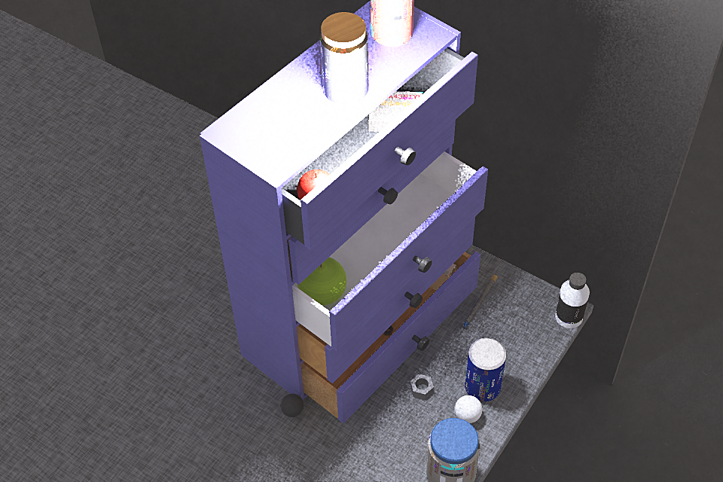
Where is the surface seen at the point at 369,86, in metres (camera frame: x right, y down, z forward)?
(0.012, -0.234, 1.693)

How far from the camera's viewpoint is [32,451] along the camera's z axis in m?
2.00

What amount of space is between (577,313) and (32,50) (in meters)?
1.42

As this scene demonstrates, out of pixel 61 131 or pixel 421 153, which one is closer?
pixel 421 153

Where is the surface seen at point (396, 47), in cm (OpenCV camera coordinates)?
(5.5, -30.1, 174.4)

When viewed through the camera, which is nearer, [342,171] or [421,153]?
[342,171]

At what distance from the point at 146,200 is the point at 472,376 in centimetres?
81.1

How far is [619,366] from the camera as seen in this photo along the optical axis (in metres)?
3.05

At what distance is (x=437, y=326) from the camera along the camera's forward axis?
213.4 centimetres

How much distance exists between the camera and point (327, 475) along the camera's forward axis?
1966 mm

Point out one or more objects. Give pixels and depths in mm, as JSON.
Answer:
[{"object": "jar", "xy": [453, 452], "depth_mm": 1847}, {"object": "nut", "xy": [422, 380], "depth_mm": 2066}]

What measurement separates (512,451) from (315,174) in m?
1.47

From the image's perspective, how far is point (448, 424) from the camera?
1.88 m

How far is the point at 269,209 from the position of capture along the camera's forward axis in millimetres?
1633

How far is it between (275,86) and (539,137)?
0.95m

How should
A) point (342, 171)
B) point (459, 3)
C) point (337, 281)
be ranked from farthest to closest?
point (459, 3), point (337, 281), point (342, 171)

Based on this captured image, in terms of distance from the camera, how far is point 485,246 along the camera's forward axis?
289.6 centimetres

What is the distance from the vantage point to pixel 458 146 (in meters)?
2.67
